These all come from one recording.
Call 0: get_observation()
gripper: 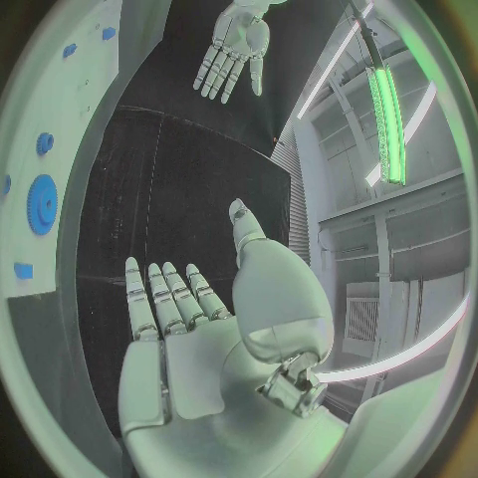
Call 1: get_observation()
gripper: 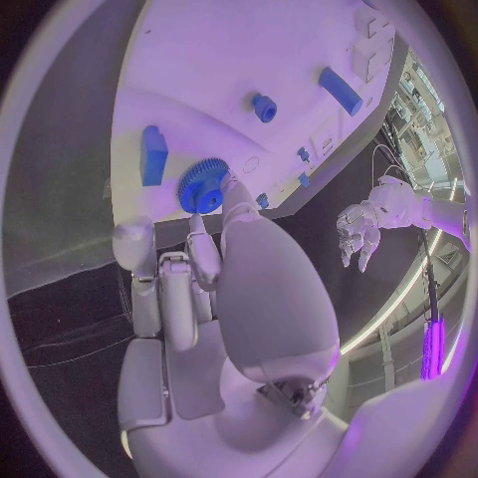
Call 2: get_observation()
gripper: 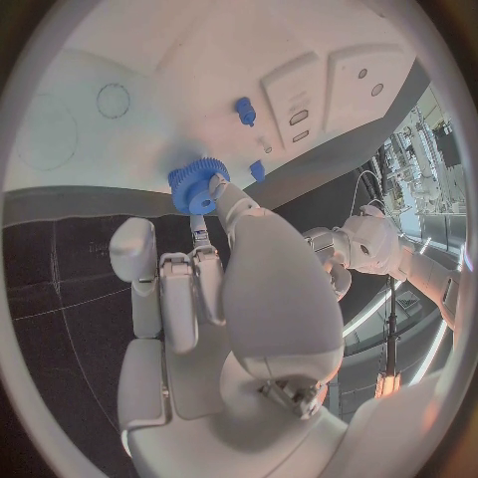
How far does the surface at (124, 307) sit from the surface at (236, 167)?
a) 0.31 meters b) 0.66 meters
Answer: b)
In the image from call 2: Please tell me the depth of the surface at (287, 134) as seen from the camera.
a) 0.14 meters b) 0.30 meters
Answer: a)
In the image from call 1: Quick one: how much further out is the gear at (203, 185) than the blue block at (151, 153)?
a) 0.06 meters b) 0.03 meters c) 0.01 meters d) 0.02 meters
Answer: a)
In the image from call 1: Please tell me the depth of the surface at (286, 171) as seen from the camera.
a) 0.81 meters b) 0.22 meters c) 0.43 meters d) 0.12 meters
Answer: b)
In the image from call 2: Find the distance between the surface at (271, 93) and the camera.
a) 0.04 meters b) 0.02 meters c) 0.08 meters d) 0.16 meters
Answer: c)
